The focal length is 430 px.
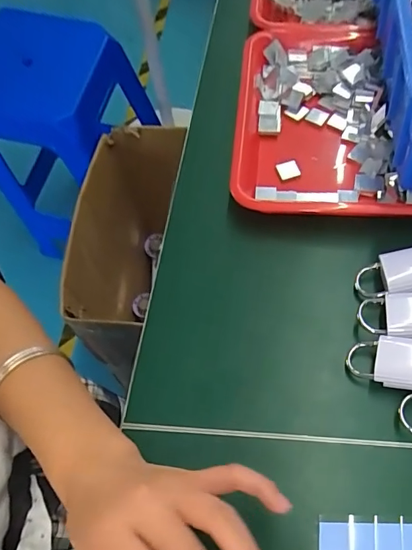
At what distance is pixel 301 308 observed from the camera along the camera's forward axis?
37.9 cm

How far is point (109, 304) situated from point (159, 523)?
821 millimetres

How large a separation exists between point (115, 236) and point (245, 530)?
83.7cm

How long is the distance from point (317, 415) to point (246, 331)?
0.333ft

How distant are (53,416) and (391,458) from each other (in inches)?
9.68

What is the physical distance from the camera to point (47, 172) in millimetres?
1149

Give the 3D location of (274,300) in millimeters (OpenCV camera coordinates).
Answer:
(64, 26, 395)

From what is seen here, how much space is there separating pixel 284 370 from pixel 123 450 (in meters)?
0.139

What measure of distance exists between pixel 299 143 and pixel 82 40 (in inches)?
24.04

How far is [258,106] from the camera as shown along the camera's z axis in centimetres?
49.6

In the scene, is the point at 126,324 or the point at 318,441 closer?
the point at 318,441

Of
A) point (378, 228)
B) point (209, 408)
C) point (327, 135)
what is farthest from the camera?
point (327, 135)

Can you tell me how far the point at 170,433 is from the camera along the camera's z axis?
1.077ft

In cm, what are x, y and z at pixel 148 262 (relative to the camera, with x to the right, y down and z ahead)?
(-12.2, -0.9, 110.3)

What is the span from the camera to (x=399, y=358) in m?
0.300

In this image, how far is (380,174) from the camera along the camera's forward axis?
0.429 meters

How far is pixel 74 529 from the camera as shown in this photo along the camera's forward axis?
23.9 cm

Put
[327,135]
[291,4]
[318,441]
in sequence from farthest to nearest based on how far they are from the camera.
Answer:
[291,4]
[327,135]
[318,441]

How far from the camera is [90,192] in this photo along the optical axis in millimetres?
971

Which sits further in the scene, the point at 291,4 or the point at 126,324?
the point at 126,324

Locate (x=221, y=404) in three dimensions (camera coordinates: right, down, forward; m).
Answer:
(0.012, 0.105, 0.334)

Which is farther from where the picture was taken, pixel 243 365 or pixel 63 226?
pixel 63 226

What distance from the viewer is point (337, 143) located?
18.61 inches
